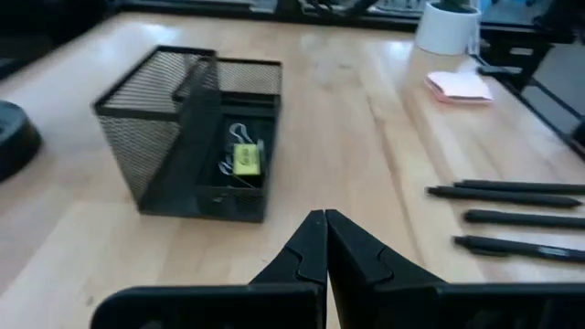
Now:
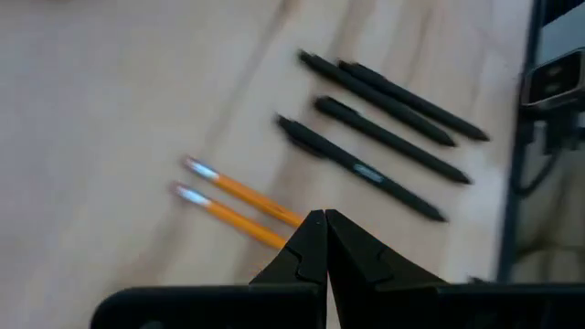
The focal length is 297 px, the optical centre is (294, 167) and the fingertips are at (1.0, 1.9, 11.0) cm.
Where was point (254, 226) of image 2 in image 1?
out of view
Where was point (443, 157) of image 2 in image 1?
[580, 215]
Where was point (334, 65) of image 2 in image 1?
[452, 186]
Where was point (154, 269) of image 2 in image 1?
out of view
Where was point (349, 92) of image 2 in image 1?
[476, 201]
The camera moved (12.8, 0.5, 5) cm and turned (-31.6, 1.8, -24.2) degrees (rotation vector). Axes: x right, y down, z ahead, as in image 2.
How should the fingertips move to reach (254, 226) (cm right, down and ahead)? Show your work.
In image 1: out of view, so can't triangulate
Depth by eye ≈ 18.7 cm
Right of the camera = (x - centre x) * depth / focal length = (254 - 294) * 18.7 / 297 = -2.5 cm
Down from the camera = (y - centre y) * depth / focal length = (226 - 167) * 18.7 / 297 = 3.7 cm
From the fingertips = (right, down, depth) - fingertips = (-2.5, 3.7, 18.7) - (1.0, 1.9, 11.0) = (-3.5, 1.8, 7.7) cm
Between the fingers? no
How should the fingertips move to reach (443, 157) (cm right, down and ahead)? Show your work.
In image 1: (580, 215)
Lens distortion: small
Without the rotation = (580, 215) rotated by (31.6, -1.8, 24.2) degrees = (543, 160)
Shift in x = 543 - 443 = 100 px
Pixels from centre = 543 - 294 = 249 px
Depth = (focal length * move right - pixels from centre * move ahead) / shift = (297 * 12.8 - 249 * 5) / 100 = (3801.6 - 1245) / 100 = 2556.6 / 100 = 25.6 cm
Right of the camera = (x - centre x) * depth / focal length = (443 - 294) * 25.6 / 297 = 12.8 cm
Down from the camera = (y - centre y) * depth / focal length = (157 - 167) * 25.6 / 297 = -0.9 cm
From the fingertips = (right, down, depth) - fingertips = (12.8, -0.9, 25.6) - (1.0, 1.9, 11.0) = (11.8, -2.8, 14.6) cm
Between the fingers? no
